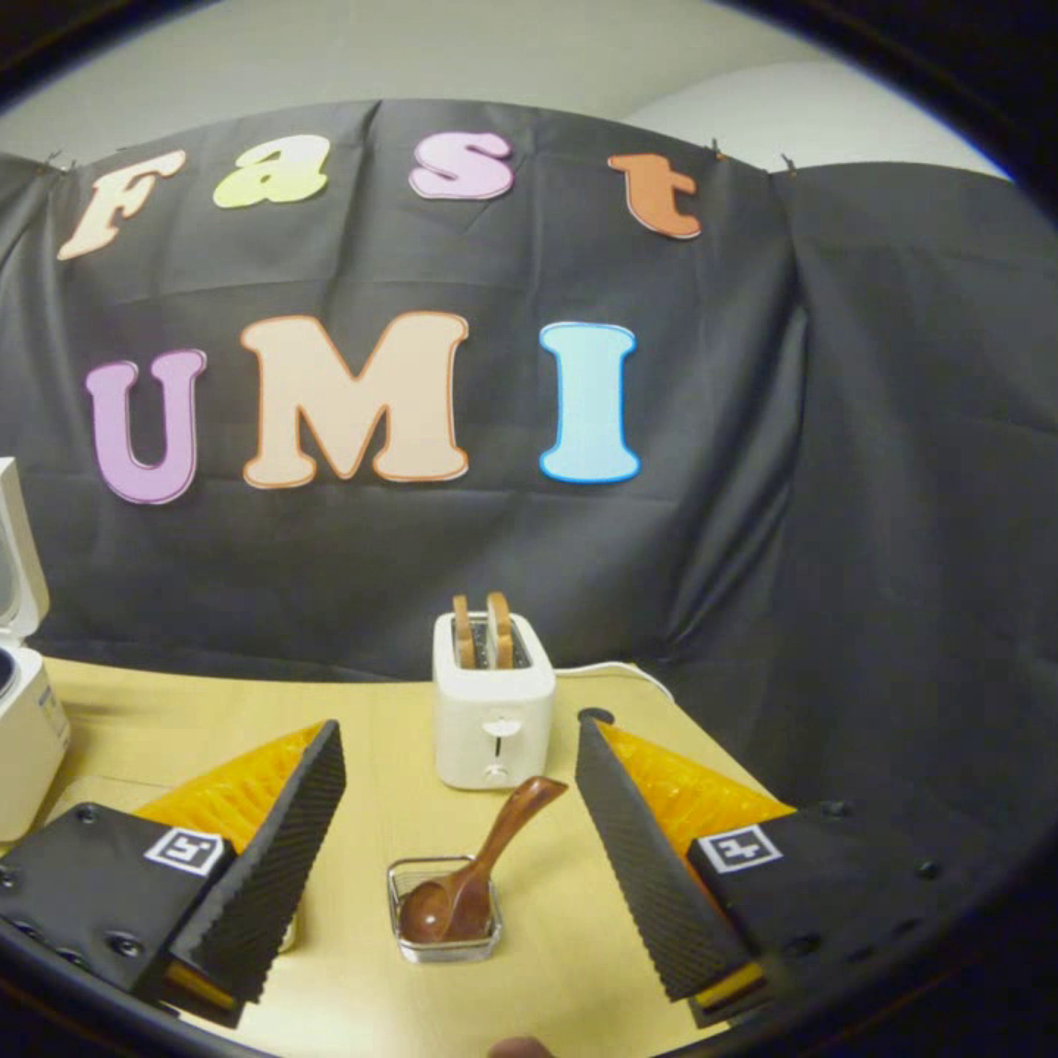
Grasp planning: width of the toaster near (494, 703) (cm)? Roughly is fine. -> 12
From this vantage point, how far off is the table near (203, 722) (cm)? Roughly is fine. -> 54
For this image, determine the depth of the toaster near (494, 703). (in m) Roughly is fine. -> 0.44
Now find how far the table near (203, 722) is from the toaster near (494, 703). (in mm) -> 428
